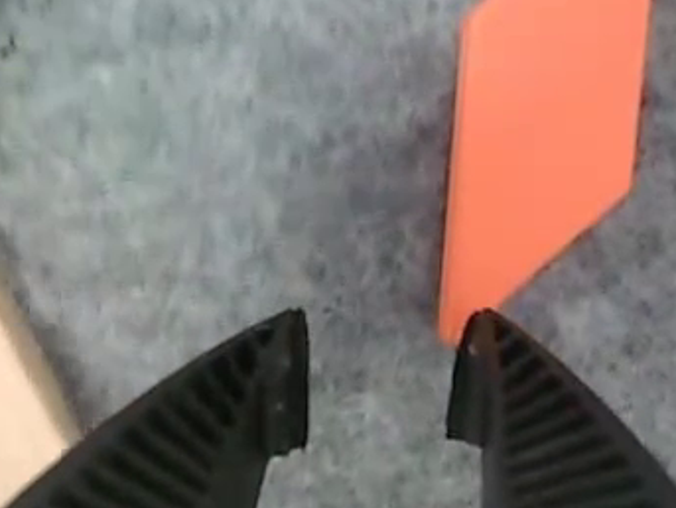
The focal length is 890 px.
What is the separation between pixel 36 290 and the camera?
0.450 ft

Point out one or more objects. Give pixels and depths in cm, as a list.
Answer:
- orange parallelogram (552, 99): 12.5 cm

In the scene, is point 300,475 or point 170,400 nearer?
point 170,400

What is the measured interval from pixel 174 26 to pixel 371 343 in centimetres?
5.6

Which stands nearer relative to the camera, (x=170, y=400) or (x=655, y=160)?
(x=170, y=400)

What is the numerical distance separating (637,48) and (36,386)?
10.4 centimetres

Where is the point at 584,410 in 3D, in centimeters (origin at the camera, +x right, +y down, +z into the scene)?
(2.9, 1.8, 10.5)

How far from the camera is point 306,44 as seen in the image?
0.130m

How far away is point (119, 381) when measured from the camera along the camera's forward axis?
0.459ft

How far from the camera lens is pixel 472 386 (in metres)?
0.116

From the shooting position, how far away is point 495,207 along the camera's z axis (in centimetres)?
12.8

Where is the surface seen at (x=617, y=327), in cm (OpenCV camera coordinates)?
(4.4, 1.2, 13.9)

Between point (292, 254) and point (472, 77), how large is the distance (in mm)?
38

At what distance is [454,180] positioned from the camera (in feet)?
0.423

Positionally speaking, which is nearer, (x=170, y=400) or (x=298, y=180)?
(x=170, y=400)

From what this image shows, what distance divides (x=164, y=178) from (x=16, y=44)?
2.9 centimetres

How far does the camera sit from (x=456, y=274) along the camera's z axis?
13.1 centimetres

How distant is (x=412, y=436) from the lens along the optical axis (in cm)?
14.1
